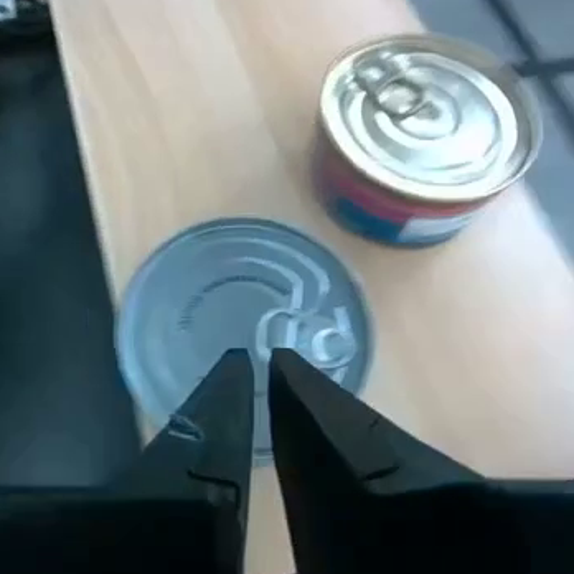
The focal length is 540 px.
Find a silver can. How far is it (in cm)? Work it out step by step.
Position in the image: (241, 287)
Endpoints: (144, 408), (337, 259)
Size in the image = sqrt((337 - 144)^2 + (408 - 259)^2) = 244 px
Physical size: about 8.5 cm
Distance = focal length * physical size / size in the image = 540 * 8.5 / 244 = 18.8 cm
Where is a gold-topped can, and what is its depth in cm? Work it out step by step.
Position in the image: (428, 142)
Endpoints: (319, 131), (537, 151)
Size in the image = sqrt((537 - 319)^2 + (151 - 131)^2) = 219 px
Physical size: about 8.3 cm
Distance = focal length * physical size / size in the image = 540 * 8.3 / 219 = 20.5 cm
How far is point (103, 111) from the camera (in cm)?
26.1
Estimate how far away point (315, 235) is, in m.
0.235
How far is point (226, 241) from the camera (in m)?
0.193
